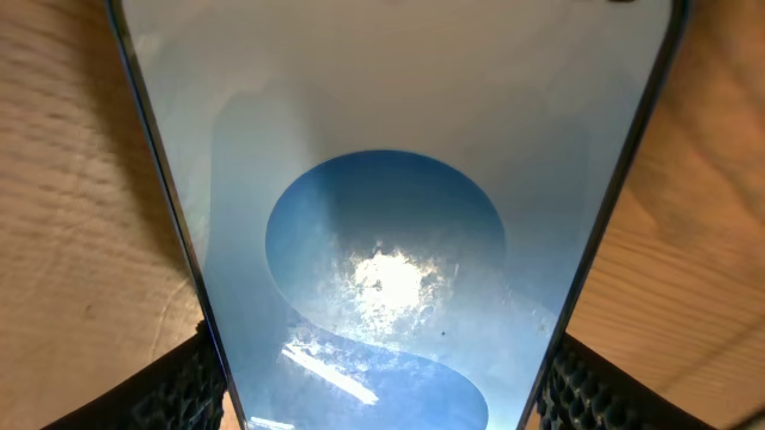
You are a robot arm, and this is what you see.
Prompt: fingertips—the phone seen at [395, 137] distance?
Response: 0.055 m

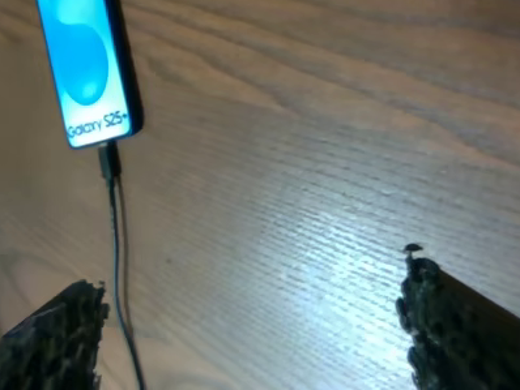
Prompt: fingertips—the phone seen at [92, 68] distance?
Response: 0.232 m

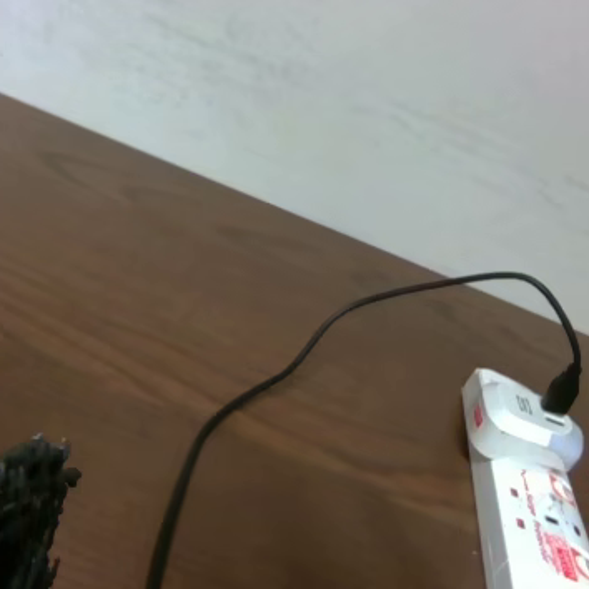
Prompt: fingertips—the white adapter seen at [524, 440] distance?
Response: 0.280 m

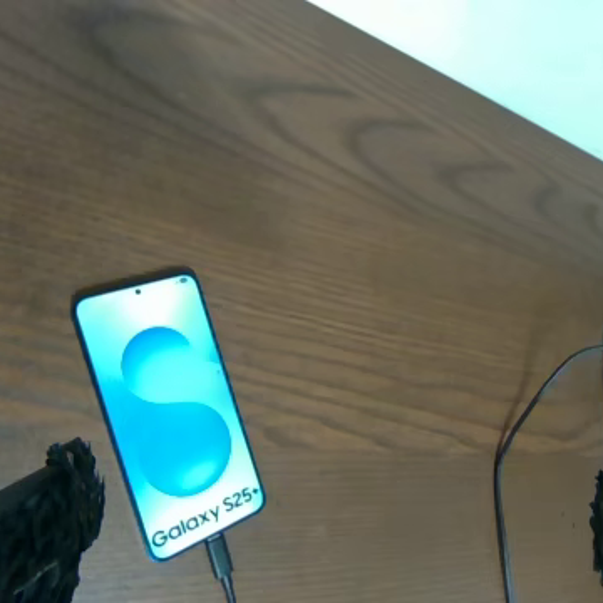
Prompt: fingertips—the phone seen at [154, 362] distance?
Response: 0.250 m

